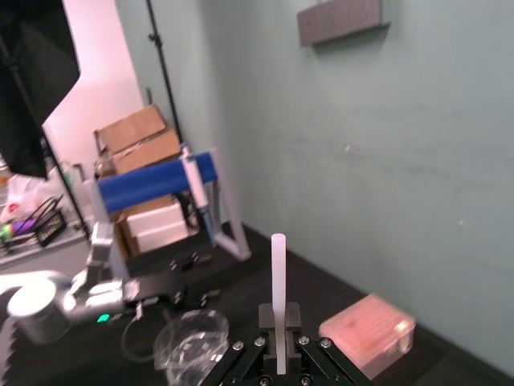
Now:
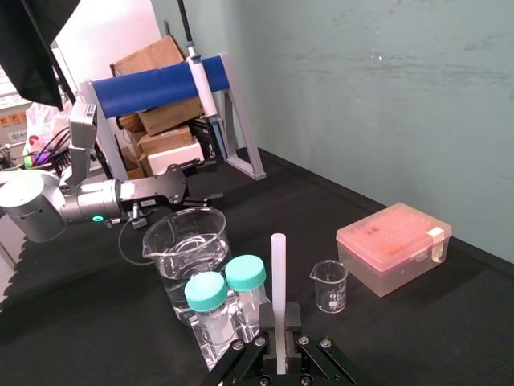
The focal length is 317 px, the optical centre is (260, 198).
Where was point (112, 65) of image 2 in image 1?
[95, 132]
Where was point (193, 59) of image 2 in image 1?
[187, 158]
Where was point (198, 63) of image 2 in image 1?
[192, 161]
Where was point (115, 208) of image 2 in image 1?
[119, 307]
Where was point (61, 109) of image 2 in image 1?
[46, 179]
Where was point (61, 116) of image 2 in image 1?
[45, 184]
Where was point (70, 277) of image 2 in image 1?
[66, 373]
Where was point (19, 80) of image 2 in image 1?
[11, 157]
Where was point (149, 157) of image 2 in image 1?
[129, 219]
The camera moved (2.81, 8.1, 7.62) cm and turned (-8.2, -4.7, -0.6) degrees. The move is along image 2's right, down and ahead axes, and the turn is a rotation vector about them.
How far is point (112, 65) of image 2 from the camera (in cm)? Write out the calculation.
Same point in image 1: (95, 132)
Lens distortion: small
Without the rotation = (95, 132) rotated by (8.2, 4.7, 0.6) degrees = (122, 85)
Disparity in y = 85 - 65 = 20 px
Pixels from centre = 85 - 198 = -113 px
Depth = (focal length * move down - pixels from centre * move ahead) / disparity = (317 * 8.1 - (-113) * 7.62) / 20 = (2567.7 - (-861.06)) / 20 = 3428.76 / 20 = 171.4 cm
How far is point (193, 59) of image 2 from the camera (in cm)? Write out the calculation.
Same point in image 1: (187, 158)
Lens distortion: small
Without the rotation = (187, 158) rotated by (8.2, 4.7, 0.6) degrees = (213, 111)
Disparity in y = 111 - 59 = 52 px
Pixels from centre = 111 - 198 = -87 px
Depth = (focal length * move down - pixels from centre * move ahead) / disparity = (317 * 8.1 - (-87) * 7.62) / 52 = (2567.7 - (-662.94)) / 52 = 3230.64 / 52 = 62.1 cm
